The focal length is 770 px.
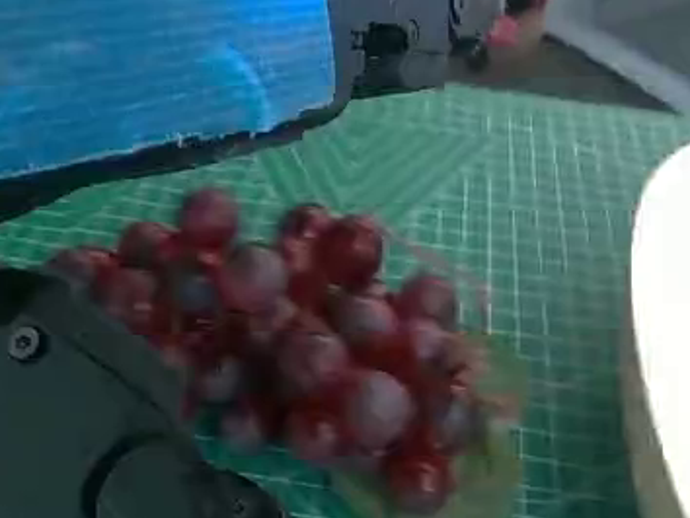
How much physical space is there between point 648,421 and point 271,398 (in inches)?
3.83

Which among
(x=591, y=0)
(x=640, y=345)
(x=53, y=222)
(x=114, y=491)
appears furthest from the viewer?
(x=591, y=0)

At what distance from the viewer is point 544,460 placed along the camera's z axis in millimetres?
237

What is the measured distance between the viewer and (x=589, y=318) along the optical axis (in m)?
0.289

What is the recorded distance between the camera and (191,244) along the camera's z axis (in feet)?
0.712

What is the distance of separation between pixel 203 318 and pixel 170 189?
0.128m

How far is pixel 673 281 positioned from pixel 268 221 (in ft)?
0.512

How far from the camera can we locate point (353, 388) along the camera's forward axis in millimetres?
193

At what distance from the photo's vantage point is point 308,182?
1.117 feet

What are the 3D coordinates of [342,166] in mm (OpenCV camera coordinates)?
(-1, -42, 352)

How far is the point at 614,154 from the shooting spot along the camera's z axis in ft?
1.255

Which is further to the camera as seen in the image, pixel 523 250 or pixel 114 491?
pixel 523 250

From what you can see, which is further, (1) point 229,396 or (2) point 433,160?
(2) point 433,160

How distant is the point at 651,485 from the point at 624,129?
263mm

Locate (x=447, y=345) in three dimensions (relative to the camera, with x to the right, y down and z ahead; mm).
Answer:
(28, 24, 209)

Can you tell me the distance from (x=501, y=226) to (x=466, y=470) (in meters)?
0.131

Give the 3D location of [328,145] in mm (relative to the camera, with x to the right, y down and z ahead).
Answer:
(-8, -54, 364)

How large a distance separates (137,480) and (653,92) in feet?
6.749

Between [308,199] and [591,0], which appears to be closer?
[308,199]

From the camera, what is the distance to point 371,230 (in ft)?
0.756

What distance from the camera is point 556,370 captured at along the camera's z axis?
0.267 m

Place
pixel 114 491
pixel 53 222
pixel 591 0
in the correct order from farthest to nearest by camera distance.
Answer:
1. pixel 591 0
2. pixel 53 222
3. pixel 114 491

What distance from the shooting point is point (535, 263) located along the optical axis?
311 millimetres
